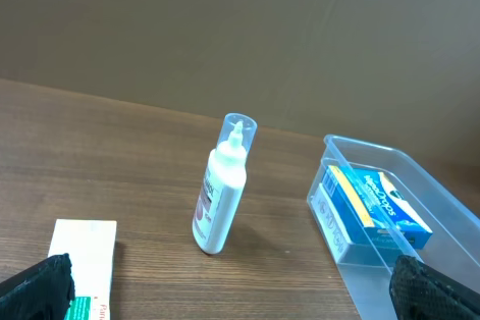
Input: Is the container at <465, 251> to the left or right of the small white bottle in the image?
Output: Right
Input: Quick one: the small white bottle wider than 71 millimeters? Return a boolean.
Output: False
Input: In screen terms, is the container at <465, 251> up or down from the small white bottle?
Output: Down
